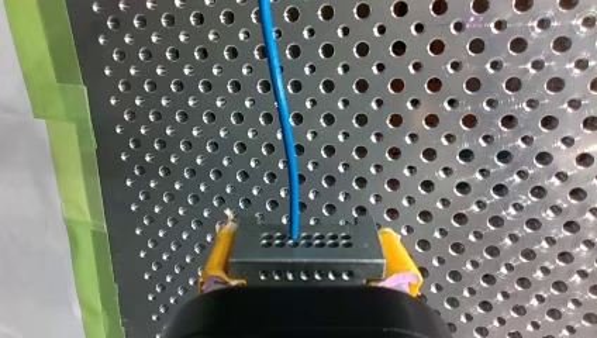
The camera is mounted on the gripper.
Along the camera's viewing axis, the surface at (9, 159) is 34.4cm out.
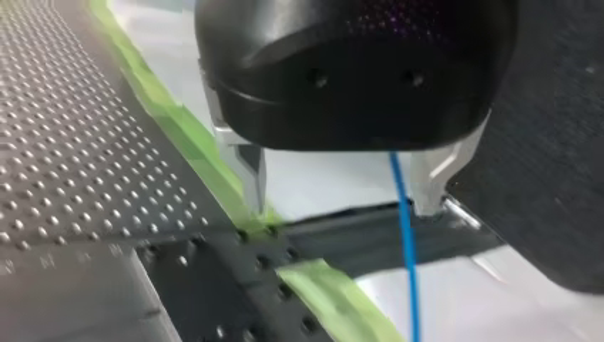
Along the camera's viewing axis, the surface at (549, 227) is 48.8cm out.
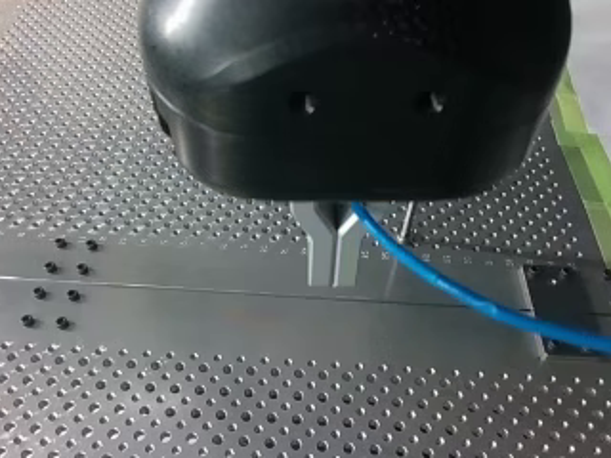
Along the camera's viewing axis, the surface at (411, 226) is 57.4cm out.
